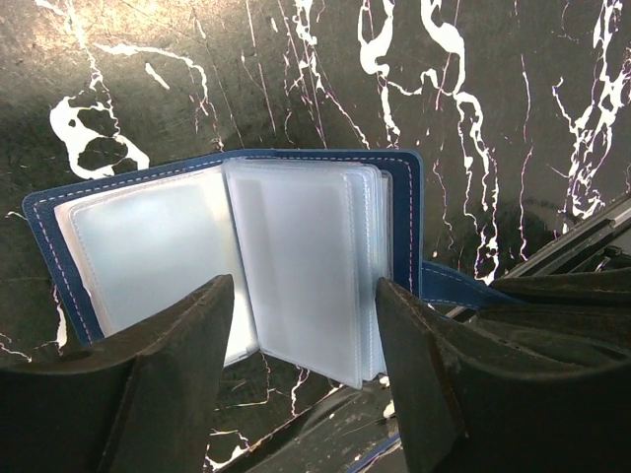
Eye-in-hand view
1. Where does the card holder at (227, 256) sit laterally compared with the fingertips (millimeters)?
left 34 mm
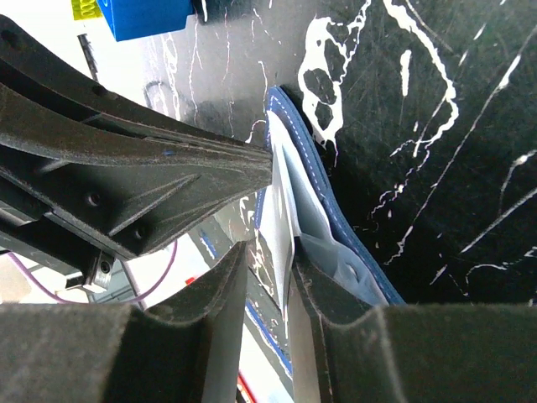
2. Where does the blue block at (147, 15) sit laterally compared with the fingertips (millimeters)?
left 58 mm
